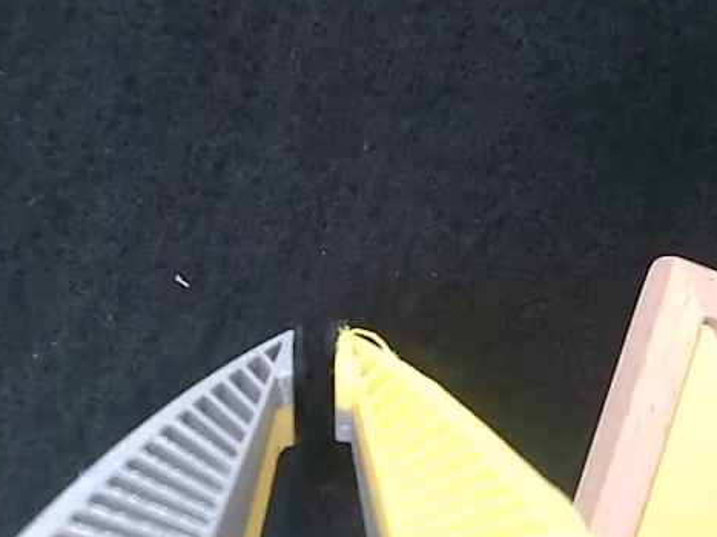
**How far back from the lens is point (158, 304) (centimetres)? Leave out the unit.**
13.8

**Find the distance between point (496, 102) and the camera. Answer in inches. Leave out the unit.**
5.8

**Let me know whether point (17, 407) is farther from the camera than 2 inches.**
yes

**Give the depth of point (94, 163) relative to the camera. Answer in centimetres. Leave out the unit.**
13.8

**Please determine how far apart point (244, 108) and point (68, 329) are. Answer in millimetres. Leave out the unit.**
56

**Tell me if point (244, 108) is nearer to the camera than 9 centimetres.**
no

